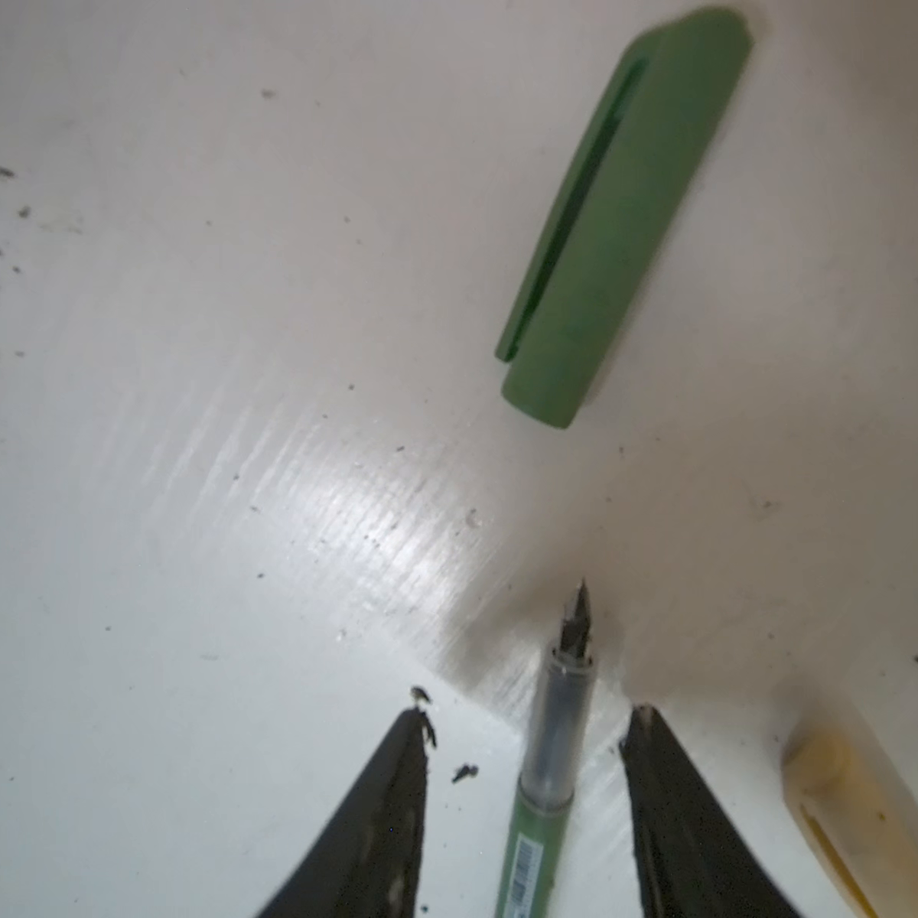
Sorting by position in the frame with the lowest in the image listed first, which of the green pen seen at [541, 755] or the green cap seen at [621, 216] comes first? Return JSON. -> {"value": "the green pen"}
Were the wrist camera rolled upside down about its lens axis, would the tan cap seen at [870, 828] show up to the left or right of the green cap seen at [621, 216]? Return JSON. -> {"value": "left"}
Sweeping your gaze up the frame from its lower edge, which would you notice first, the tan cap seen at [870, 828] or the green cap seen at [621, 216]? Return JSON. -> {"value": "the tan cap"}
If the green cap seen at [621, 216] were exchanged with the tan cap seen at [870, 828], would the green cap seen at [621, 216] have to travel rightward in the camera's view? Return JSON. -> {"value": "yes"}
